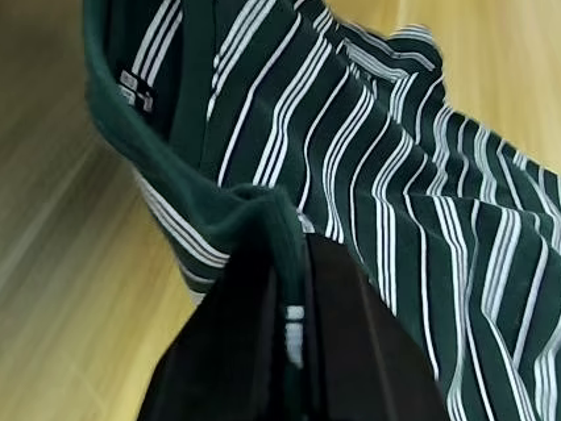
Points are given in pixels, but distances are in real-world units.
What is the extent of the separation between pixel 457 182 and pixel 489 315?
7.8cm

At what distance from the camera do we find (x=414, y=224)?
194mm

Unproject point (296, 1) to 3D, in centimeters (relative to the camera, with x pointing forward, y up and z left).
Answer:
(23.7, 12.5, -1.0)

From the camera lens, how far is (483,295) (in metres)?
0.192

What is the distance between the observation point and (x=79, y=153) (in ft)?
0.573

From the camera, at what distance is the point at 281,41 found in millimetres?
203

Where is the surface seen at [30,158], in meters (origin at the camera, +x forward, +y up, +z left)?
(0.167, 0.021, 0.101)

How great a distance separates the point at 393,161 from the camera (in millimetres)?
214

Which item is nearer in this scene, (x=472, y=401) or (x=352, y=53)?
(x=472, y=401)

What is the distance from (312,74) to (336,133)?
0.034 m

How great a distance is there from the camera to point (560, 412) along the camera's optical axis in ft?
0.598

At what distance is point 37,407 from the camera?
130 millimetres

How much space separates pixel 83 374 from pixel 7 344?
0.086 ft

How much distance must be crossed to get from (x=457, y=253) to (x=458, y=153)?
7.9 cm

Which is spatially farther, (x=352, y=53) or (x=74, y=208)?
(x=352, y=53)

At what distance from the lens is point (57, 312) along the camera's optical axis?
145 millimetres

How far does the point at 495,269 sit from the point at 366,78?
5.22 inches

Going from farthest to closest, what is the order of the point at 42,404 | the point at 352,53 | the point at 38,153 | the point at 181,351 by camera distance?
1. the point at 352,53
2. the point at 38,153
3. the point at 42,404
4. the point at 181,351

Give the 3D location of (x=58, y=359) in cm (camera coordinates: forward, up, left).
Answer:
(13.8, -5.0, 7.4)

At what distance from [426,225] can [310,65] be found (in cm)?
10.3

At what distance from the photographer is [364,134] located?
0.212 metres

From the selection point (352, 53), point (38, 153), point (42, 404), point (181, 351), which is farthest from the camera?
point (352, 53)

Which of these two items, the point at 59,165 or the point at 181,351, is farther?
the point at 59,165
